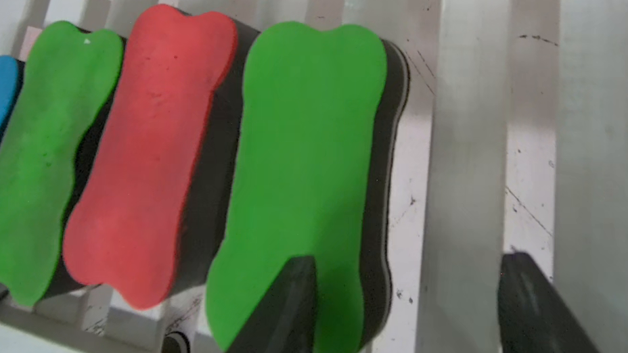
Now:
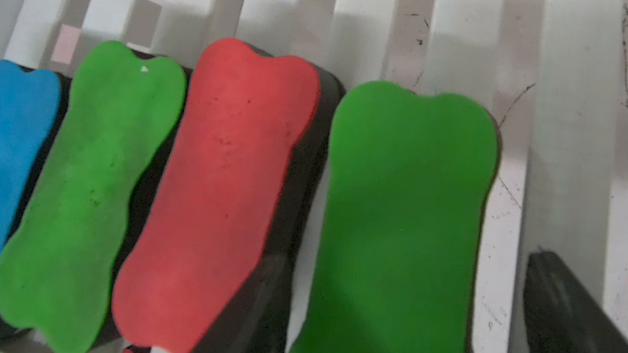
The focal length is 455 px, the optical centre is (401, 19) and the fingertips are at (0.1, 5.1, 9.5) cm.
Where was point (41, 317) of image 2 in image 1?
[3, 270]
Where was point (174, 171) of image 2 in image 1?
[113, 126]
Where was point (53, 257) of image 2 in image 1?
[13, 216]
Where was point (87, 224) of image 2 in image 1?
[40, 183]
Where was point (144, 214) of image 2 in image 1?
[88, 167]
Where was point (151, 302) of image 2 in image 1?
[96, 244]
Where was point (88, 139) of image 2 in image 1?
[40, 109]
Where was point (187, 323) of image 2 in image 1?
[127, 258]
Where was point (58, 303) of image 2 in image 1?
[17, 256]
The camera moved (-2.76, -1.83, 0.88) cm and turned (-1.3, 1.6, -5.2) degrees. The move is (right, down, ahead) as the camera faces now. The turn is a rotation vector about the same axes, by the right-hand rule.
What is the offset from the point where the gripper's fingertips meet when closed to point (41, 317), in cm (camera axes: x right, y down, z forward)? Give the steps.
In image 1: (3, 270)
Lens distortion: small
Without the rotation = (3, 270) rotated by (1.3, -1.6, 5.2) degrees = (-36, 225)
Shift in y = 225 − 317 = -92 px
Pixels from centre = 225 − 19 = 206 px
Depth = (focal length × move down − pixels from centre × move ahead) / shift = (455 × (-1.83) − 206 × 0.88) / (-92) = (-832.65 − 181.28) / (-92) = -1013.93 / (-92) = 11.0 cm
Right of the camera ≈ -8.7 cm
Down from the camera ≈ 6.7 cm
From the fingertips = (right, down, depth) − fingertips = (-8.7, 6.7, 11.0) − (0.1, 5.1, 9.5) = (-8.8, 1.6, 1.5) cm
Between the fingers? no
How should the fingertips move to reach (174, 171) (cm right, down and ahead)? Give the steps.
In image 1: (113, 126)
Lens distortion: small
Without the rotation = (113, 126) rotated by (1.3, -1.6, 5.2) degrees = (88, 90)
Shift in x = 88 − 174 = -86 px
Pixels from centre = 88 − 401 = -313 px
Depth = (focal length × move right − pixels from centre × move ahead) / shift = (455 × (-2.76) − (-313) × 0.88) / (-86) = (-1255.8 − (-275.44)) / (-86) = -980.36 / (-86) = 11.4 cm
Right of the camera ≈ -5.7 cm
Down from the camera ≈ 3.6 cm
From the fingertips = (right, down, depth) − fingertips = (-5.7, 3.6, 11.4) − (0.1, 5.1, 9.5) = (-5.8, -1.5, 1.9) cm
Between the fingers? no
